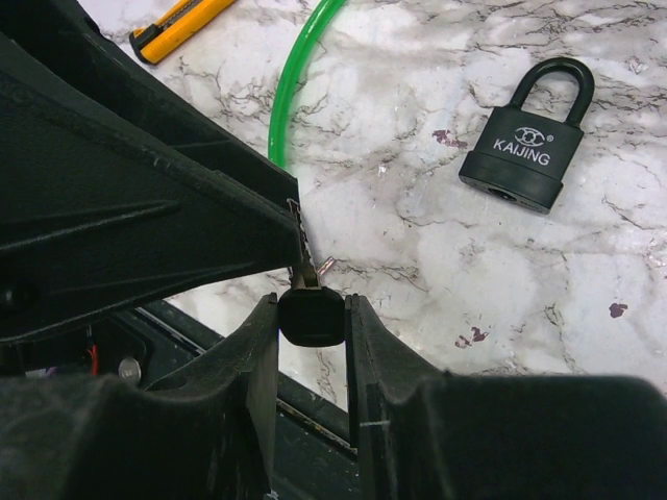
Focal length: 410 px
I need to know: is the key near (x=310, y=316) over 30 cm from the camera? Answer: Nope.
